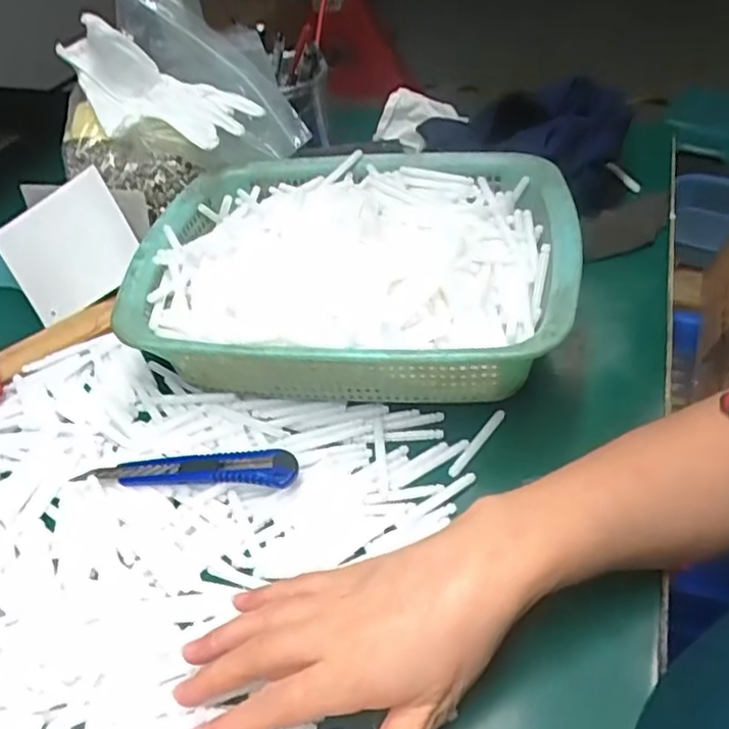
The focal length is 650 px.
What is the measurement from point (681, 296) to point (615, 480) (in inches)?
46.58

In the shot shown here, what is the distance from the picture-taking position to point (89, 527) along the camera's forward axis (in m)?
0.38

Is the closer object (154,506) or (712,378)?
(154,506)

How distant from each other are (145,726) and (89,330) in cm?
28.6

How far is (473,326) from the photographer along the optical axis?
412mm

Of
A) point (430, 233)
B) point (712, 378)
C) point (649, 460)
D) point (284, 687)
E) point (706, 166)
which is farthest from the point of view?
point (706, 166)

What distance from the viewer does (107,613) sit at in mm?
350

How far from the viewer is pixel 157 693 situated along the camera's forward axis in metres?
0.32

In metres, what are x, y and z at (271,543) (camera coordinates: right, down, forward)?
(-0.054, 0.103, 0.374)

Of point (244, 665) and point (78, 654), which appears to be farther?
point (78, 654)

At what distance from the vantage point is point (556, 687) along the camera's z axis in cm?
32.0

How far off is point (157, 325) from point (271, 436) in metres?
0.10

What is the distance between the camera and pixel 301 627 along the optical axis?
0.30m

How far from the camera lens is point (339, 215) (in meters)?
0.45

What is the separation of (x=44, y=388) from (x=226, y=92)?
0.853 ft

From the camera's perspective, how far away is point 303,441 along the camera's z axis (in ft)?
1.36

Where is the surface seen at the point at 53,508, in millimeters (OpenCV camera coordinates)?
(-193, 90, 404)

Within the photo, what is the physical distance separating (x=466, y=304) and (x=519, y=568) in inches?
7.19

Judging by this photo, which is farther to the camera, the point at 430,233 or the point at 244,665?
the point at 430,233

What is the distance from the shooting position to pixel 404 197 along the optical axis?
460mm

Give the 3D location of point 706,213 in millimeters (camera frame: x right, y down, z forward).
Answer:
(708, -312, 1349)

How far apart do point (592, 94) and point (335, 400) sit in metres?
0.35

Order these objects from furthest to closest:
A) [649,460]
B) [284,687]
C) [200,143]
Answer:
[200,143]
[649,460]
[284,687]
